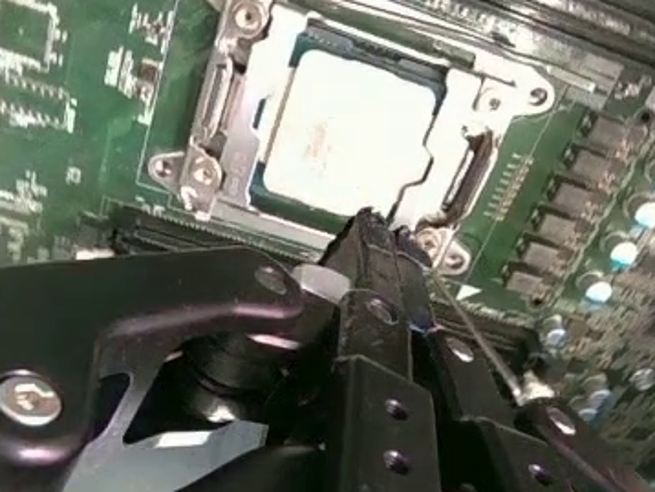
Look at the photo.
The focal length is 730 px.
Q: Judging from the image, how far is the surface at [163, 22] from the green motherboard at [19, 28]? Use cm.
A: About 4.0 centimeters.
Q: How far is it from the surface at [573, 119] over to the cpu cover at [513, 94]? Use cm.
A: I'd say 2.1 centimeters.
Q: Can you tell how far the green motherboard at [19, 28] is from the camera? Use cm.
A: The camera is 19.9 centimeters from the green motherboard at [19, 28].
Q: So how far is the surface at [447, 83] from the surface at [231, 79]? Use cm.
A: About 5.8 centimeters, straight-line.
